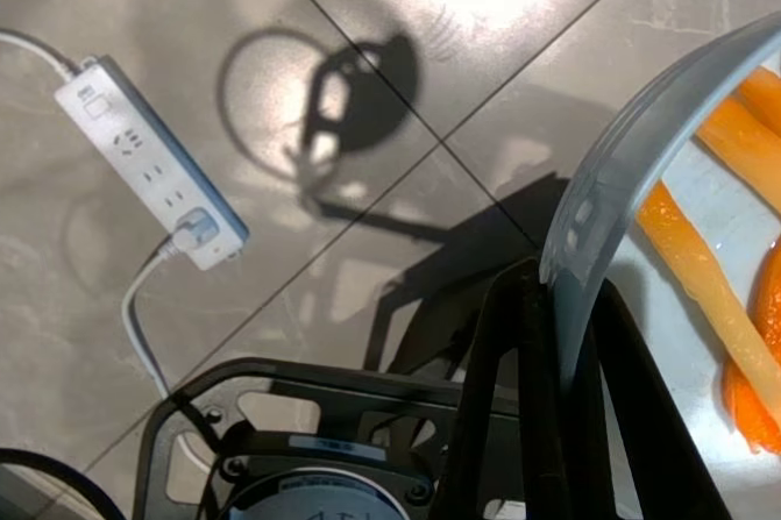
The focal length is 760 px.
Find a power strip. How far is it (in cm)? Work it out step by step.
Location: (99, 99)
Opposite edges: (129, 184), (178, 143)
Apparent size = √((178 - 129)² + (184 - 143)²) = 64 px
Real size ≈ 6.1 cm
Distance from the camera = focal length · real size / apparent size = 760 · 6.1 / 64 = 72.4 cm
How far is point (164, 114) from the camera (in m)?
0.73
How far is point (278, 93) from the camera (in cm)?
73.8
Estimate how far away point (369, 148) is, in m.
0.77
